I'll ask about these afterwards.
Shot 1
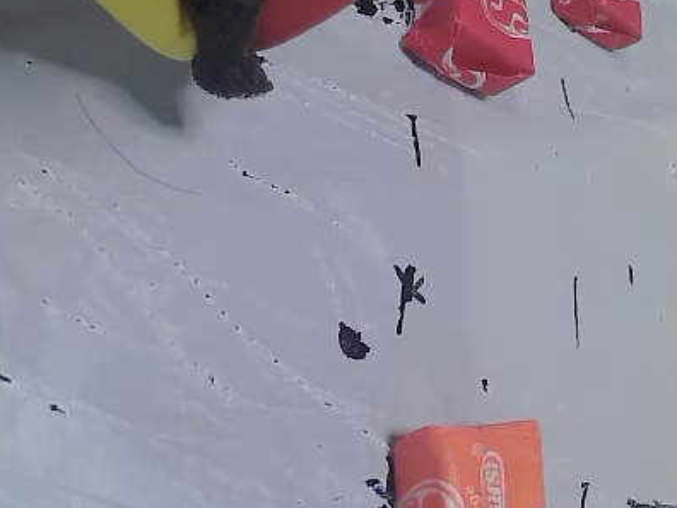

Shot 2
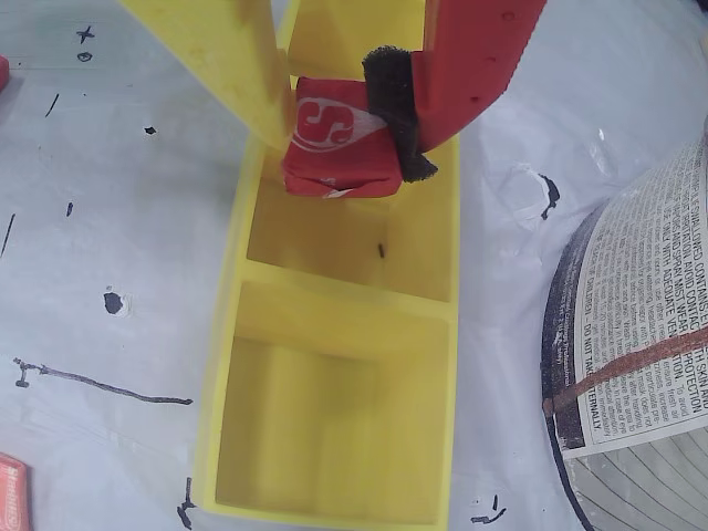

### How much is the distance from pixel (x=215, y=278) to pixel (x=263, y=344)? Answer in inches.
2.5 in

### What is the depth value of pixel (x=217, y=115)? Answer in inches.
9.3 in

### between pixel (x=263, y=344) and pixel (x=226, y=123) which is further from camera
Pixel (x=226, y=123)

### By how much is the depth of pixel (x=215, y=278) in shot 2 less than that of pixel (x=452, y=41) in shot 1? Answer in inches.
5.2 in

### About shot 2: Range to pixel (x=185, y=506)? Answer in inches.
6.9 in

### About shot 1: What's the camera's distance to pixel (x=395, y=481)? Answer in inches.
11.4 in

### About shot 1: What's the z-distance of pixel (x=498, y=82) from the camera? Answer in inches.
14.8 in

